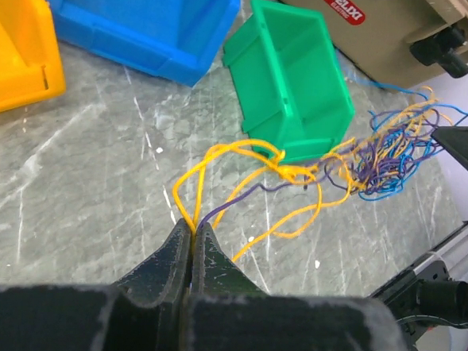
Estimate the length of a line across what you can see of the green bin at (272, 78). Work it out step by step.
True size ≈ 13.1 cm
Edges: (238, 93), (337, 62)
Size in the image = √((337 − 238)² + (93 − 62)²) = 104 px
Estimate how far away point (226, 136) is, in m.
0.409
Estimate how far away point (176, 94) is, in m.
0.386
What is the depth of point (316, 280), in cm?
42.7
